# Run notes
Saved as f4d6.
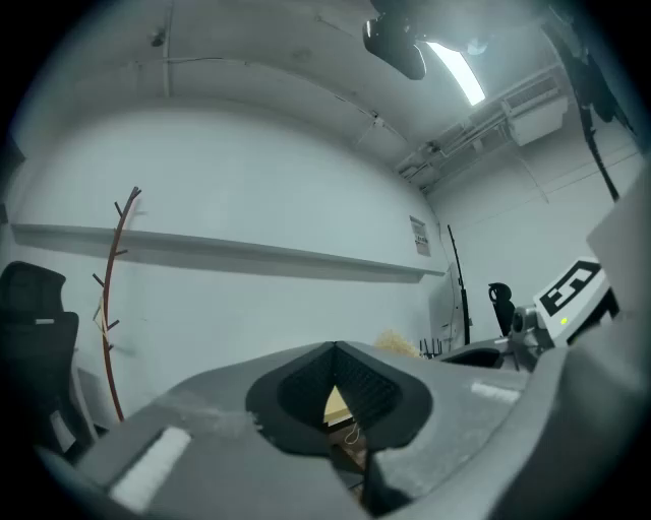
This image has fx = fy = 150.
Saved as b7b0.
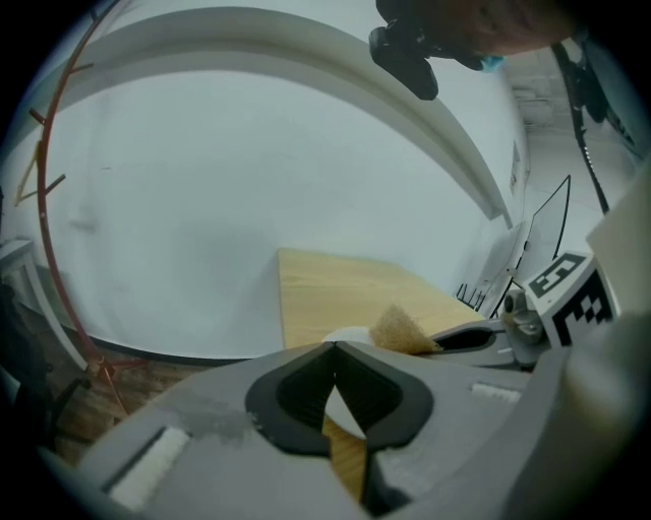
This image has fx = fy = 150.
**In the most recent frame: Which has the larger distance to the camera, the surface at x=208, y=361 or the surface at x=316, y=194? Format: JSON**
{"answer": "surface at x=208, y=361"}

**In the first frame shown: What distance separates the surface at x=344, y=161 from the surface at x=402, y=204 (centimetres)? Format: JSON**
{"answer_cm": 80.6}

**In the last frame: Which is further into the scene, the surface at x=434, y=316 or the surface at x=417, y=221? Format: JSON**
{"answer": "surface at x=417, y=221"}

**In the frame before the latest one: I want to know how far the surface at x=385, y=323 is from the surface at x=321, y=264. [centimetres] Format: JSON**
{"answer_cm": 79.9}

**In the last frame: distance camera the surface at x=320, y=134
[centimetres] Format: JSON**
{"answer_cm": 40.4}

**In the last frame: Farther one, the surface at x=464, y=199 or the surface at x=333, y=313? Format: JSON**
{"answer": "surface at x=464, y=199"}

